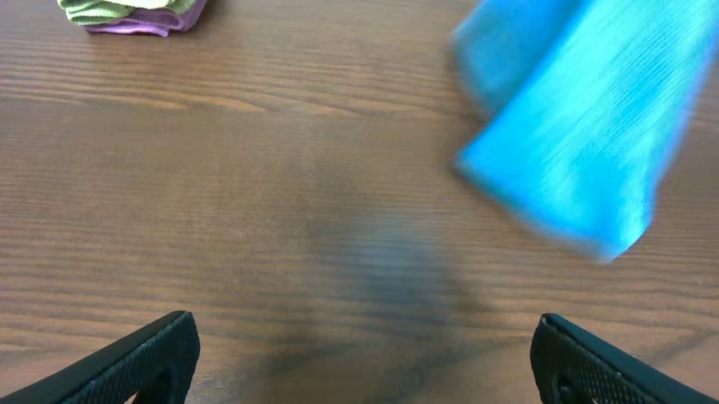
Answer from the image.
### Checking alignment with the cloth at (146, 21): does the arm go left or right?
left

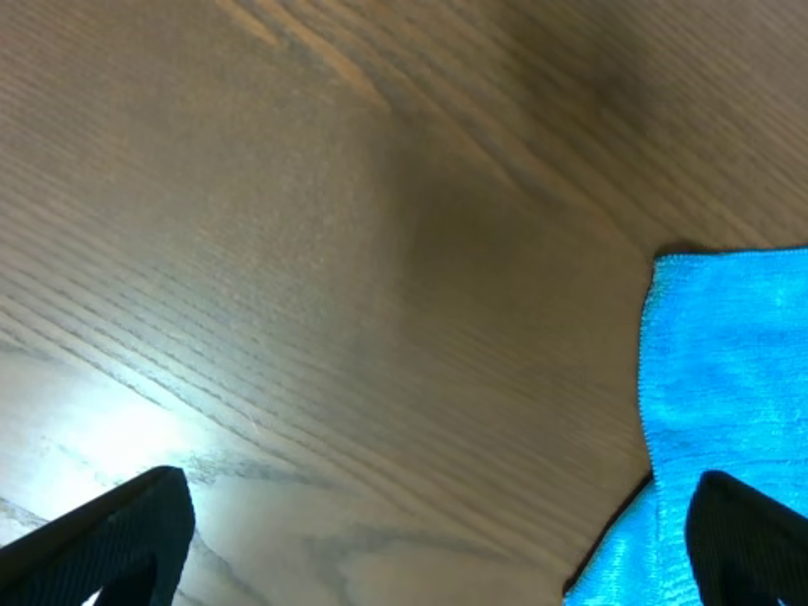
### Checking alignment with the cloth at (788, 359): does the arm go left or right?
right

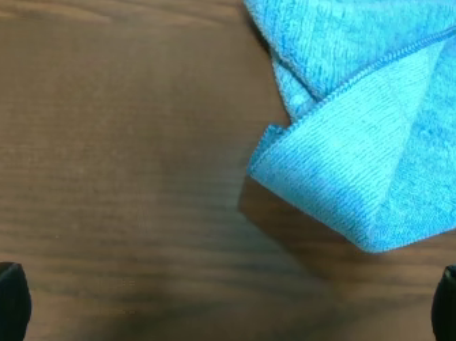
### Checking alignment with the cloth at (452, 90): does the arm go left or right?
right

